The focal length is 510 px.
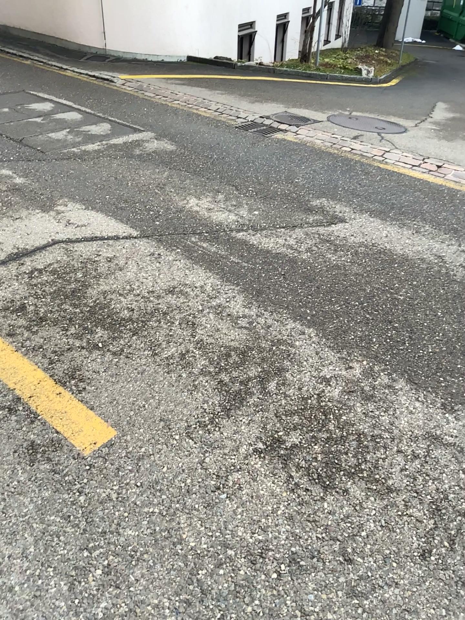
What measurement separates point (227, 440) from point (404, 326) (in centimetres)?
127

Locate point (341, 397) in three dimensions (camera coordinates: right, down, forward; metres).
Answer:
(0.49, 0.42, 2.29)

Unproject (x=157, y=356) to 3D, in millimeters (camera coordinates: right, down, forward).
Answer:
(-351, 250, 2441)

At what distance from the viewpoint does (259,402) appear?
2.23 metres

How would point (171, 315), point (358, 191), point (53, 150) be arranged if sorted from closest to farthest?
point (171, 315) → point (358, 191) → point (53, 150)

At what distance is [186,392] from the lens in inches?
88.8

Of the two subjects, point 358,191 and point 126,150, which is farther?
point 126,150

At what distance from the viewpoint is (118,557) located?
161 cm

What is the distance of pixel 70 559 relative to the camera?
1.59 meters

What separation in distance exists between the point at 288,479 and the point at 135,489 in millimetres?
554

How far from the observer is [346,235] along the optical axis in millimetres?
3693

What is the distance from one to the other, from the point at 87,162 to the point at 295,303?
266 centimetres

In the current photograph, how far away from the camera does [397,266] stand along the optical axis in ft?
11.0

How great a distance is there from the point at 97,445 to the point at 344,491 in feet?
3.08

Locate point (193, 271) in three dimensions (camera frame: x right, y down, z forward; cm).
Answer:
(-23, -19, 311)

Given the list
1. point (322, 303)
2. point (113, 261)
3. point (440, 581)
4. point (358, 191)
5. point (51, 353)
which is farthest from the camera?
point (358, 191)

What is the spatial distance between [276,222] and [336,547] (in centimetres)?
252

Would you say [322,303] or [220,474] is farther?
[322,303]

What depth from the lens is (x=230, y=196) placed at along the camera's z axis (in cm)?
416

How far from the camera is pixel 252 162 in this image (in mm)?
4910

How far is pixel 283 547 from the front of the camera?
1.68 metres

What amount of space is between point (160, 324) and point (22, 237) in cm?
131

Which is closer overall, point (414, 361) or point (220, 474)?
point (220, 474)
